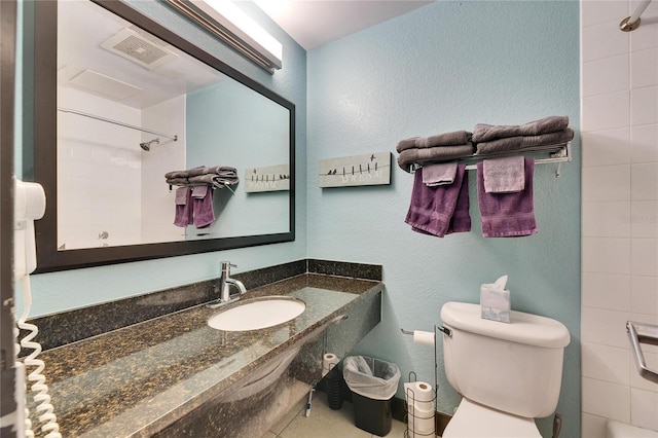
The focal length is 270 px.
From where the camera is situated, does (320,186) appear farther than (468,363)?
Yes

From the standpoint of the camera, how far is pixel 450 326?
1.19 meters

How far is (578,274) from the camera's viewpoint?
3.76ft

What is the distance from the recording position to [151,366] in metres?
0.67

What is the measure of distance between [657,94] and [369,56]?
4.14 ft

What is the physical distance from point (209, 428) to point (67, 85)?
1.01 metres

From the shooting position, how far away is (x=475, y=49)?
4.42ft

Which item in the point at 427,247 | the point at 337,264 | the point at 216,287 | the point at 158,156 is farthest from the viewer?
the point at 337,264

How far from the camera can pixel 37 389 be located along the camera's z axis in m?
0.45

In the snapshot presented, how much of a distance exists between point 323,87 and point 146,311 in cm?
156

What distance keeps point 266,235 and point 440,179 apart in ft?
3.07

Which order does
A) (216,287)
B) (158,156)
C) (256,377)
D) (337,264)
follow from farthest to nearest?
(337,264) → (216,287) → (158,156) → (256,377)

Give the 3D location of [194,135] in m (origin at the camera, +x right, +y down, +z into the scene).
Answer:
(-0.57, -0.36, 1.16)

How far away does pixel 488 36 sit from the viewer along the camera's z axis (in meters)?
1.32

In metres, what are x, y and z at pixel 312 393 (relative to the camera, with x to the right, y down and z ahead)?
(-0.11, 1.09, 1.69)

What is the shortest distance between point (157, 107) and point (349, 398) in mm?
1811

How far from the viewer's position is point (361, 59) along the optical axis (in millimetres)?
1637

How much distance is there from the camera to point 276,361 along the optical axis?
31.0 inches

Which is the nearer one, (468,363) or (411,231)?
(468,363)

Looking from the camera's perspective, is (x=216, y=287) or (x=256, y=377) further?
(x=216, y=287)

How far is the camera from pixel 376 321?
1526 millimetres

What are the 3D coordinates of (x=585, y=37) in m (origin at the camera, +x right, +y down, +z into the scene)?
(1.07, -0.76, 1.13)

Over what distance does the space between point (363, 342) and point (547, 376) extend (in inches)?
34.2
